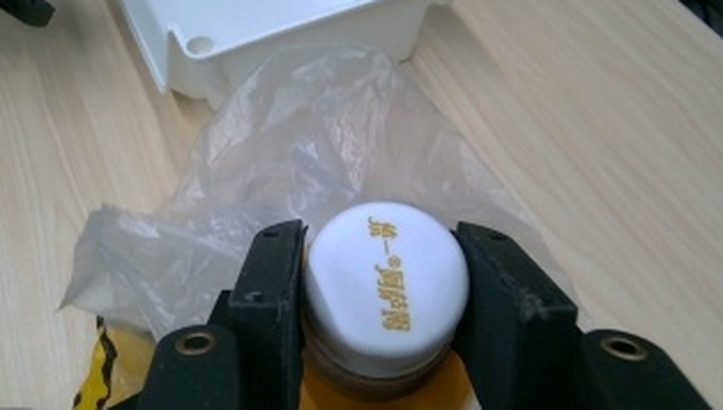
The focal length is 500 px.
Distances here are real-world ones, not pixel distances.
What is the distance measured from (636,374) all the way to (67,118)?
389 millimetres

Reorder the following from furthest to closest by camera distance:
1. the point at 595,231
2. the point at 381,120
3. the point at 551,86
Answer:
the point at 551,86
the point at 595,231
the point at 381,120

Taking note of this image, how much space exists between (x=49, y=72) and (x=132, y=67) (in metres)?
0.063

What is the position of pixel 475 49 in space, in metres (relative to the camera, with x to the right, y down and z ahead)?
(0.092, -0.126, 0.418)

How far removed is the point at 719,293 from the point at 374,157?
245 mm

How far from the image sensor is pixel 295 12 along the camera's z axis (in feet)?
1.375

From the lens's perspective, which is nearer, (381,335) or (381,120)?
(381,335)

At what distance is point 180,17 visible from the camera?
40.9cm

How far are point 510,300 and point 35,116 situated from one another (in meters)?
0.386

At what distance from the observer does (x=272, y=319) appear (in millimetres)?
69

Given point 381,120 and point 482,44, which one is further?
point 482,44

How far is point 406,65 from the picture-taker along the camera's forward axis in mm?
403

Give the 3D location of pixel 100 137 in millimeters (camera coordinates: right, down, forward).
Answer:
(-186, -48, 345)

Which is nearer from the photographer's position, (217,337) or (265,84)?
(217,337)

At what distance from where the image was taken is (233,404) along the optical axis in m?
0.054

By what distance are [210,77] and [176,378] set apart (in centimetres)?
27.5

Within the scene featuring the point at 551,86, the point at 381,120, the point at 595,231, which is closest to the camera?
the point at 381,120

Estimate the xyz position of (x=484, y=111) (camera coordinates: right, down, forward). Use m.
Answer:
(0.092, -0.070, 0.386)

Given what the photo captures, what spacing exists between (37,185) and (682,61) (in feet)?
1.658

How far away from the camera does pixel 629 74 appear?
41.9 cm

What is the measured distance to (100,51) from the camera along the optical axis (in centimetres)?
38.4

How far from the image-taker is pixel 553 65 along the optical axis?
417 millimetres

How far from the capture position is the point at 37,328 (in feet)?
0.908
